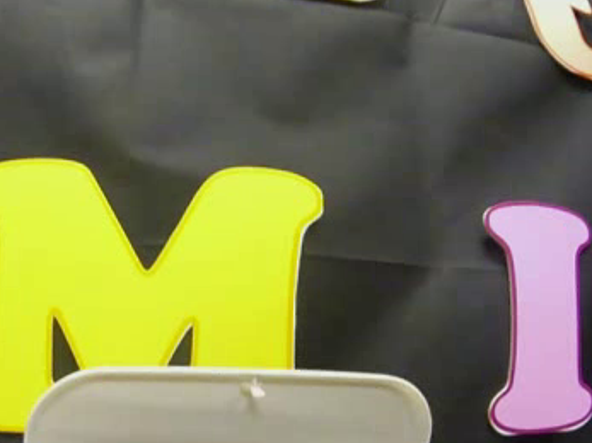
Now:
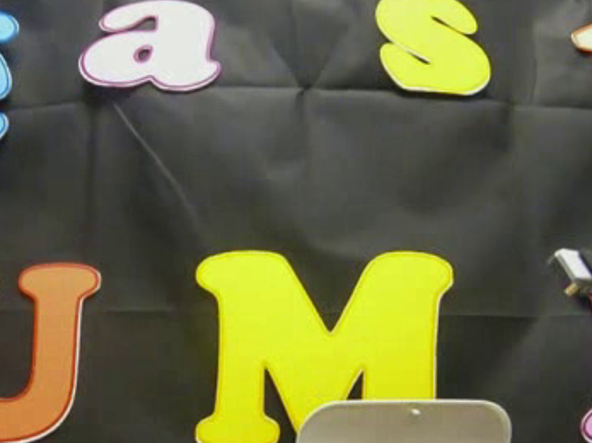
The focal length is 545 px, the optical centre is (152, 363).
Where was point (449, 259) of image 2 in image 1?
[318, 182]
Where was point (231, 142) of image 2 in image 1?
[38, 31]
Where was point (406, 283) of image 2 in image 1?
[257, 209]
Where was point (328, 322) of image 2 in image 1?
[144, 257]
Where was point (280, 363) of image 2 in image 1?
[76, 312]
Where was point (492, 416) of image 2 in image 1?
[403, 394]
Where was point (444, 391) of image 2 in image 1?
[305, 359]
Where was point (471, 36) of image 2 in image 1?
out of view
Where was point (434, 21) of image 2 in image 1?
out of view
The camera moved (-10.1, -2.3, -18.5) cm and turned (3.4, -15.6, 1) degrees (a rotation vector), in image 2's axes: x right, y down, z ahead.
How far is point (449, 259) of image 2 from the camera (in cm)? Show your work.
Same point in image 1: (318, 182)
Lens distortion: too large to triangulate
Depth: about 63.3 cm
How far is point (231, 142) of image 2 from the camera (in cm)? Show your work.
Same point in image 1: (38, 31)
Lens distortion: too large to triangulate
Depth: about 69.1 cm
